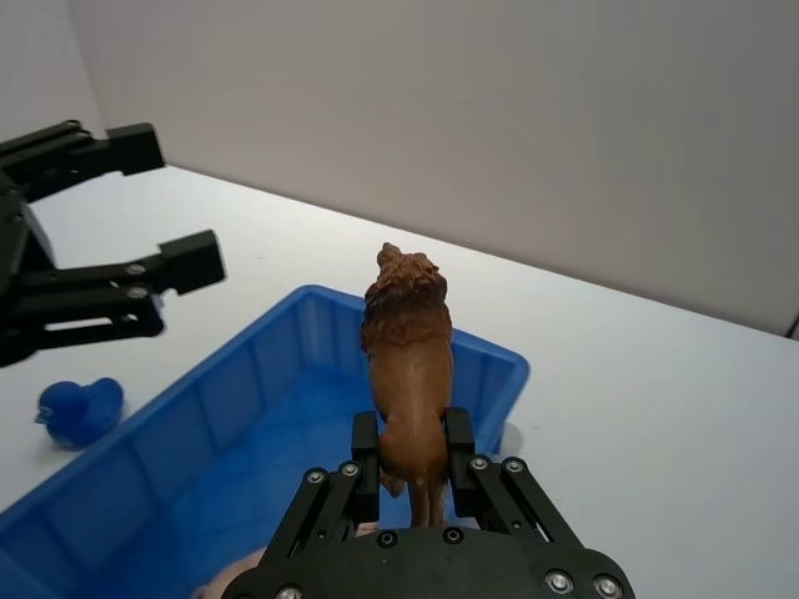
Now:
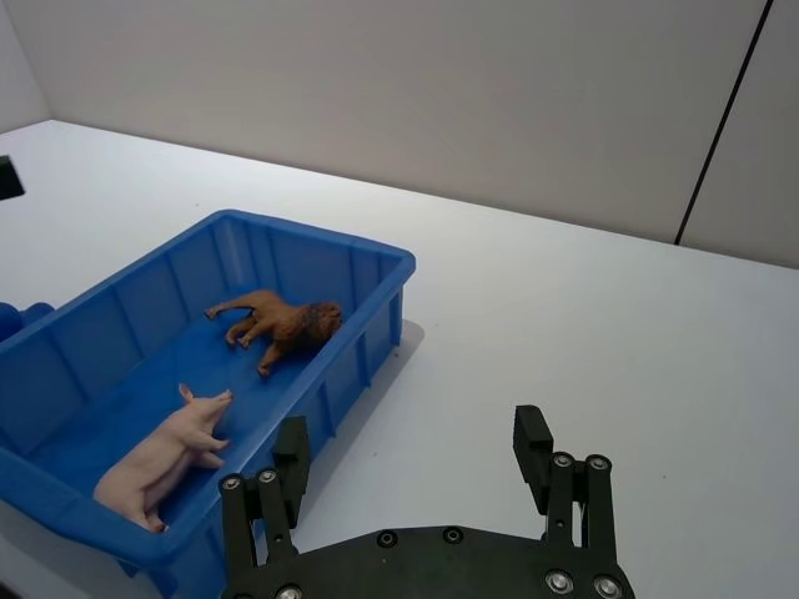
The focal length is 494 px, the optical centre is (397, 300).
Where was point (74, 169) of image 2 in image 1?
[138, 206]
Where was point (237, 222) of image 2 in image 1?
[322, 301]
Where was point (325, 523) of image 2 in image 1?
out of view
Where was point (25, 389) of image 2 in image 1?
[99, 504]
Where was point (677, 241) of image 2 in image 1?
[789, 334]
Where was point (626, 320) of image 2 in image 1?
[752, 436]
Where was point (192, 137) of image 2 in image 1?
[257, 178]
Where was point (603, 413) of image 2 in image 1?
[747, 568]
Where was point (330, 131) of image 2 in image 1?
[406, 185]
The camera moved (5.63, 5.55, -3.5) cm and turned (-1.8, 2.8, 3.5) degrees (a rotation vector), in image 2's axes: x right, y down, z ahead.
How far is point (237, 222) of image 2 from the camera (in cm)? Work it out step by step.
Same point in image 1: (322, 301)
Lens distortion: small
With the camera's turn undone = (322, 301) rotated by (1.8, -2.8, -3.5) degrees = (297, 291)
Shift in y = 291 - 222 = 69 px
Pixels from centre = 291 - 300 = -9 px
Depth = (focal length * move down - pixels from centre * move ahead) / shift = (494 * 5.55 - (-9) * (-3.5)) / 69 = (2741.7 - 31.5) / 69 = 2710.2 / 69 = 39.3 cm
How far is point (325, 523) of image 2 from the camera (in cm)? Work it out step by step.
Same point in image 1: out of view, so can't triangulate
Depth by eye ≈ 26.8 cm
